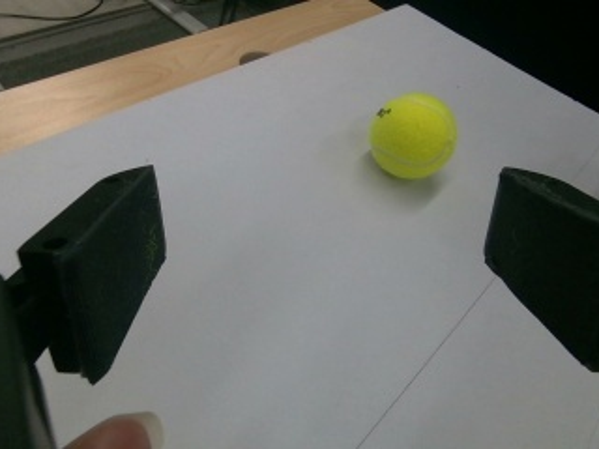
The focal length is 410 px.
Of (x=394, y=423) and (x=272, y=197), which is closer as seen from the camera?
(x=394, y=423)

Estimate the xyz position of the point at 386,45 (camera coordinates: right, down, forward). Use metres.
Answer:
(0.102, -0.210, 0.477)

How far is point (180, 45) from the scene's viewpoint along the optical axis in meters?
0.448

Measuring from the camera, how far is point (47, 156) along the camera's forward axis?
293 mm

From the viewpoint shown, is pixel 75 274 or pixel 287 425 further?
pixel 287 425

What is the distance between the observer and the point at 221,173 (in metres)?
0.309

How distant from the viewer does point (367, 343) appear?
24.3 cm

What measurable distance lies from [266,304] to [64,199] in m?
0.155

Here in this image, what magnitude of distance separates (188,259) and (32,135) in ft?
0.632

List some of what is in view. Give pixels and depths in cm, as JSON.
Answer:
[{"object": "tennis ball", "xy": [412, 137], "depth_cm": 29.4}]

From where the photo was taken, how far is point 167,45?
17.47 inches

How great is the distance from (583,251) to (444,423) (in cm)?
18.4

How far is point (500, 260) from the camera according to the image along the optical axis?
9.6 centimetres

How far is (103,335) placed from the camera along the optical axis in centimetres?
7.4

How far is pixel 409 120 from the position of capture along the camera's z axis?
0.968 feet

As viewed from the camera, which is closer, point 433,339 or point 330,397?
point 330,397

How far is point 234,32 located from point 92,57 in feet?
4.268

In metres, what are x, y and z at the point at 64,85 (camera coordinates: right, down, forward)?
(-0.219, -0.130, 0.376)
